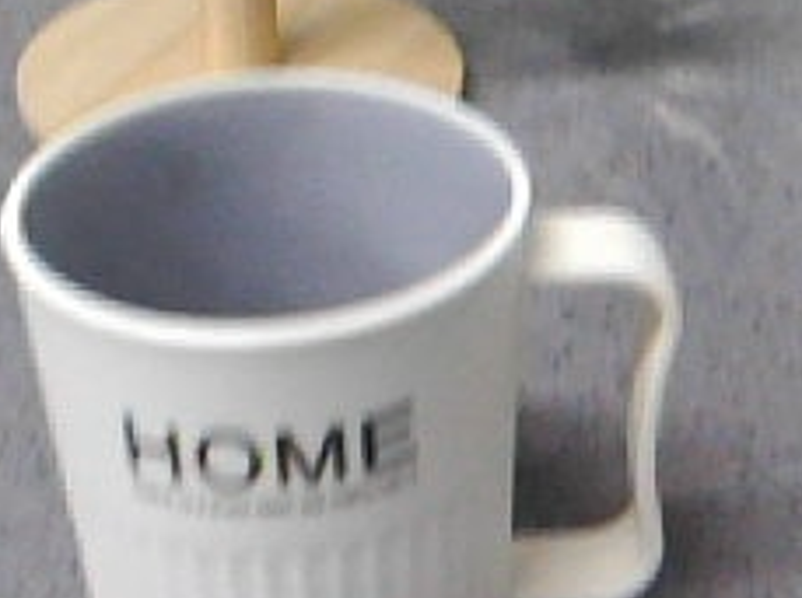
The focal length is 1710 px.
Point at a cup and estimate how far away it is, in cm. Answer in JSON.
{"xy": [271, 442], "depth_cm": 24.6}
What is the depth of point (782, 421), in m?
0.376
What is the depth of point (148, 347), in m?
0.236
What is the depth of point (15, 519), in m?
0.354
